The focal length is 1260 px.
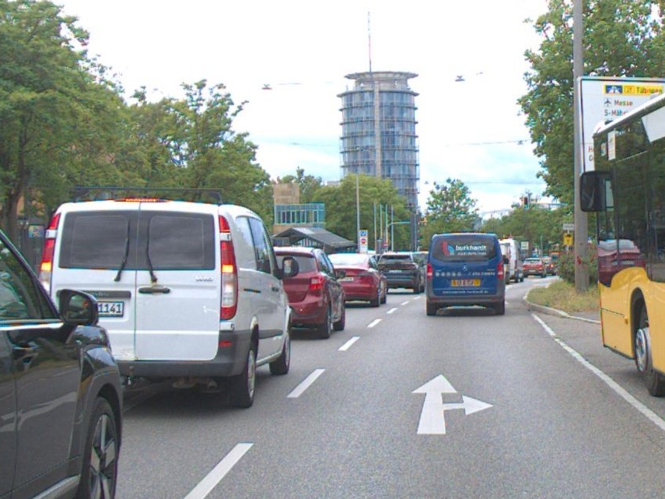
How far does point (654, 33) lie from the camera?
112 feet

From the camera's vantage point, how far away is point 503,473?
28.3ft

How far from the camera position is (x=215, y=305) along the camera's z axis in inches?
444

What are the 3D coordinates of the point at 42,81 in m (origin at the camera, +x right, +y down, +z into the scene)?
(-11.61, -6.46, 52.55)

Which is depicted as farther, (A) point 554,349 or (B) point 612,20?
(B) point 612,20

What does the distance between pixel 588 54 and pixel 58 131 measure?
28249 millimetres

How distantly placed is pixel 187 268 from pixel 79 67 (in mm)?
50219

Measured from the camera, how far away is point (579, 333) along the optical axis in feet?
73.6

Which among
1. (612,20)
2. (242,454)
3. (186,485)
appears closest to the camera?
(186,485)

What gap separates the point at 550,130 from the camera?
3559 cm

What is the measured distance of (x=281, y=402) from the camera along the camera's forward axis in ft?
42.3

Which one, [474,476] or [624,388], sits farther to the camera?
[624,388]

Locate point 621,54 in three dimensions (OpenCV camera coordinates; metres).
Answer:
(7.86, -5.11, 33.72)

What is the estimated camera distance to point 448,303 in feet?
95.4

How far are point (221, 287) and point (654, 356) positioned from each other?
14.8ft

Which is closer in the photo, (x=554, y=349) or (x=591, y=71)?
(x=554, y=349)

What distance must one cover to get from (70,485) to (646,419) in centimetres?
655

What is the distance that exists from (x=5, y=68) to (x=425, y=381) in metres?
40.5

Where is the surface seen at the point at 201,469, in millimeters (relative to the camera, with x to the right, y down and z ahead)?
(-905, 1468, 8978)

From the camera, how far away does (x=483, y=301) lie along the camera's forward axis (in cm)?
2877

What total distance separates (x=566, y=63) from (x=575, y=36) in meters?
1.35

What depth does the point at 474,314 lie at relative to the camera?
29385mm

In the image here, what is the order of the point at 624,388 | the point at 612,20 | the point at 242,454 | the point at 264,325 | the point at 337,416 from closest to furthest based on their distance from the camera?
the point at 242,454 → the point at 337,416 → the point at 264,325 → the point at 624,388 → the point at 612,20
